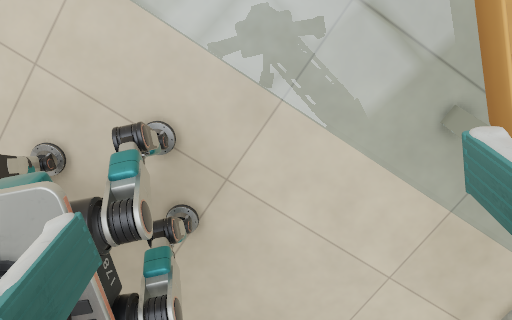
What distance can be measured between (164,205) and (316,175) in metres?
0.46

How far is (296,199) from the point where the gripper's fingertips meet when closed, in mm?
1152

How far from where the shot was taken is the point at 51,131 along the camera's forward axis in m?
1.25

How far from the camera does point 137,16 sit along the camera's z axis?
113.7 cm

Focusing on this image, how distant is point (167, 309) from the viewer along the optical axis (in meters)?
0.87

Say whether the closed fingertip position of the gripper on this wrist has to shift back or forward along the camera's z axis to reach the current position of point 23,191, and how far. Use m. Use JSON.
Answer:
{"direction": "forward", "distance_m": 0.530}

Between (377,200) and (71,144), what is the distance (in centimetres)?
89.1

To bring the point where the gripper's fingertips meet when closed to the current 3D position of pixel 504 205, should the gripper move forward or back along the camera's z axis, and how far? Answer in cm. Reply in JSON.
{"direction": "back", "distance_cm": 3.5}

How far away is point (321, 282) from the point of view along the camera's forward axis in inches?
55.79

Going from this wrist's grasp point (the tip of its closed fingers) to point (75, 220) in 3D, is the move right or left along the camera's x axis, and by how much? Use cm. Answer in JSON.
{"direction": "left", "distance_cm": 7.3}

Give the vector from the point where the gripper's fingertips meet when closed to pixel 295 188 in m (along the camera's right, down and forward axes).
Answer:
(0.109, 0.067, 1.129)

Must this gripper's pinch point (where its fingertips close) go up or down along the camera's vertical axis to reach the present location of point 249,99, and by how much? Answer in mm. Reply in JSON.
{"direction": "up", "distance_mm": 178}

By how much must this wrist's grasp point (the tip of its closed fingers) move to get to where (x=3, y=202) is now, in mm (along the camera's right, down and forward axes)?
(-404, 52, 537)

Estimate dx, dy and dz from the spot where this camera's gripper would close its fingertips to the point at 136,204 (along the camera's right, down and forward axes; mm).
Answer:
(-217, 63, 623)

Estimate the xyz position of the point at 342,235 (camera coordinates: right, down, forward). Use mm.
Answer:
(261, 228, 1354)

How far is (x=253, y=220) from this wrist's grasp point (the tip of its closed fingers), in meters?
1.18

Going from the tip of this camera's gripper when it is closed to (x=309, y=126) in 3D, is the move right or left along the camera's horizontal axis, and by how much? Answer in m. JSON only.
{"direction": "right", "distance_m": 0.142}

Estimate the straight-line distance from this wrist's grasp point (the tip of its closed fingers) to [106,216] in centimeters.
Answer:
67.9

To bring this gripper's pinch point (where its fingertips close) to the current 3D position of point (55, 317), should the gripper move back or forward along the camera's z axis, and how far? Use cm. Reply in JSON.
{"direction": "back", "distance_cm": 2.6}

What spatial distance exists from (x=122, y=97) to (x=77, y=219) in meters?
1.10
